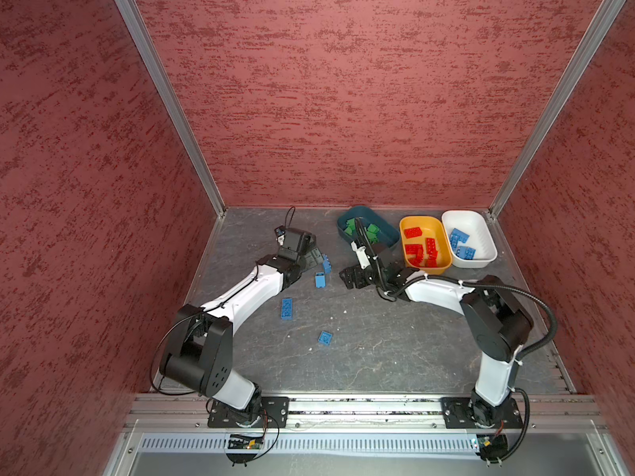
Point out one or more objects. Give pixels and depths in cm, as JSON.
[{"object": "red long brick", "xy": [414, 232], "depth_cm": 112.7}, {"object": "blue long brick", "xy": [325, 337], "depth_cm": 87.5}, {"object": "blue brick near teal bin", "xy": [287, 304], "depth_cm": 94.0}]
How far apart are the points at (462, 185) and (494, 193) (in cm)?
16.1
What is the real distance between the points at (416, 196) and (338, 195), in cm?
32.8
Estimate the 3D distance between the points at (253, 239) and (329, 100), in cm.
59.2
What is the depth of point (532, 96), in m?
0.901
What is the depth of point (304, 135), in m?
0.996
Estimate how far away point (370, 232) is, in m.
1.120
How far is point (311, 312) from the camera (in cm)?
94.4
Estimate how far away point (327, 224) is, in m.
1.203
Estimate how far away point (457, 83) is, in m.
0.859
